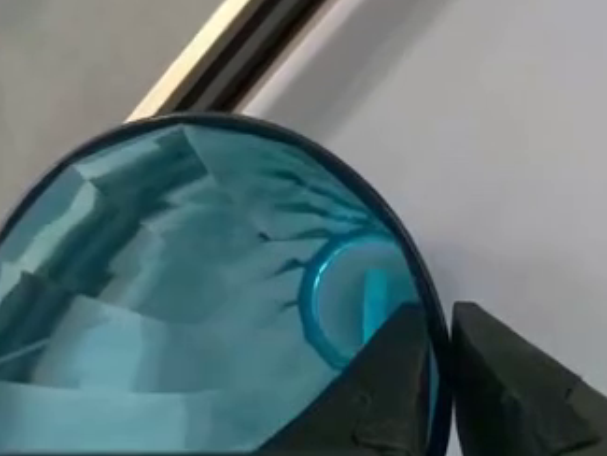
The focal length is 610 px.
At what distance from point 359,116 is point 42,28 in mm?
1307

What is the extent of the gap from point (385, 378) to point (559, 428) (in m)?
0.02

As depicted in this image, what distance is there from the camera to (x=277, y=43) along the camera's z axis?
0.26 metres

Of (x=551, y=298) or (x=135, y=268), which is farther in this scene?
(x=551, y=298)

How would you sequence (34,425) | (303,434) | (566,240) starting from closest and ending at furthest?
(303,434), (34,425), (566,240)

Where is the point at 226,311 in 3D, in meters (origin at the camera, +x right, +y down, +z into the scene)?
(-0.018, 0.020, 0.149)

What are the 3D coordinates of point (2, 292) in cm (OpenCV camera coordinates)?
(-6.0, 1.3, 13.2)

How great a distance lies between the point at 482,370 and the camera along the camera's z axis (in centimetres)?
7.6

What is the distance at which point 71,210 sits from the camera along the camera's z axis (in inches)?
5.20

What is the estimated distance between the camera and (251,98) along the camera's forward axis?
0.27 m

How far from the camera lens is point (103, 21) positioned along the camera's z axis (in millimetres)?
1311

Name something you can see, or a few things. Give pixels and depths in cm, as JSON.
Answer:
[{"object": "cup", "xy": [329, 296], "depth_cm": 15.1}]

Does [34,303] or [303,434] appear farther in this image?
[34,303]

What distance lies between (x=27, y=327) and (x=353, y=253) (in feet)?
0.24

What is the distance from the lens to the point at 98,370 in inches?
5.53

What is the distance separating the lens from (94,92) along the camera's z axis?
1312 millimetres

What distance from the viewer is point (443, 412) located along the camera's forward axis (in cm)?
9.5

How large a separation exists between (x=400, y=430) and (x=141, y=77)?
4.263ft
